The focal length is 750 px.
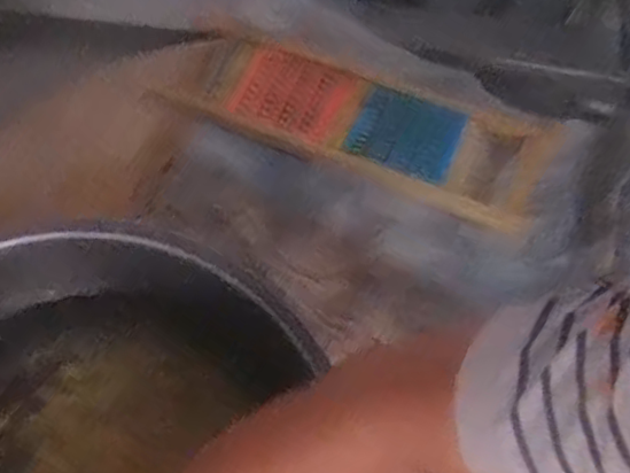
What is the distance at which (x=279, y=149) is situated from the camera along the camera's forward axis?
0.648 meters

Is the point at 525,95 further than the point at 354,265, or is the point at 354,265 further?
the point at 525,95

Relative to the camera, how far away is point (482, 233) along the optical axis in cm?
63.4

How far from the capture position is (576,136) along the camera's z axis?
662 mm

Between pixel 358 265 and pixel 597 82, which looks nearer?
pixel 358 265

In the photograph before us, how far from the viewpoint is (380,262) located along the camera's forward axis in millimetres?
613

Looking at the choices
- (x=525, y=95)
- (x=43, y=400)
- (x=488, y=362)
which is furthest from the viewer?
(x=525, y=95)

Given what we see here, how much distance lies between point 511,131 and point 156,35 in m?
0.336

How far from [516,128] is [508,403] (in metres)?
0.391

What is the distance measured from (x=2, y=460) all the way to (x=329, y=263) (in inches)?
11.59

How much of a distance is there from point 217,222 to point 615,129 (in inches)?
13.55

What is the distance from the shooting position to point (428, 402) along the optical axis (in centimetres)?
37.5

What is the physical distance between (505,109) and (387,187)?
13.1 cm

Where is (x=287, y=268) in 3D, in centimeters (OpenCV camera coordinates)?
(-2.2, 2.5, 60.4)

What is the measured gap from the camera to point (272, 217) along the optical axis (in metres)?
0.627

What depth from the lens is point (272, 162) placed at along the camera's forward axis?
0.644m

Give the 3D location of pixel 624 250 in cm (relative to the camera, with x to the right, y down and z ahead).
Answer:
(24.7, 1.1, 62.7)

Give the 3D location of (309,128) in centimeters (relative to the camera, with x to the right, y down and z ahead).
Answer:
(-0.5, -9.3, 64.4)

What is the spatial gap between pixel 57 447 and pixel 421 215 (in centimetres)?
34.4

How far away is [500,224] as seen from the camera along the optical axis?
633 mm

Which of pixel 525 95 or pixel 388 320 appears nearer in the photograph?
pixel 388 320

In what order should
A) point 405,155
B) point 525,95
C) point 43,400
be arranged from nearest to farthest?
point 43,400
point 405,155
point 525,95

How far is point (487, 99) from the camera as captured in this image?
2.201 feet
